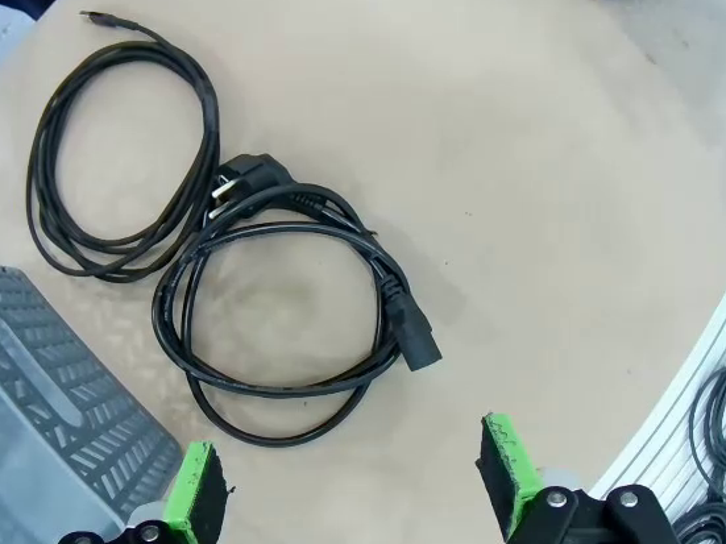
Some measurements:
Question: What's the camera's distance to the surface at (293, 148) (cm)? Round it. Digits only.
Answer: 31

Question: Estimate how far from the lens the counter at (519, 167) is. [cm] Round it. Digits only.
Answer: 32

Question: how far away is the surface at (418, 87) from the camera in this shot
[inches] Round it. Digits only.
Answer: 12

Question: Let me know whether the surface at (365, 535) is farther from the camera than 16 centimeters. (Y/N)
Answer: Y

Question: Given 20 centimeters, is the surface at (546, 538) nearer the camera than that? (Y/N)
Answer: Y

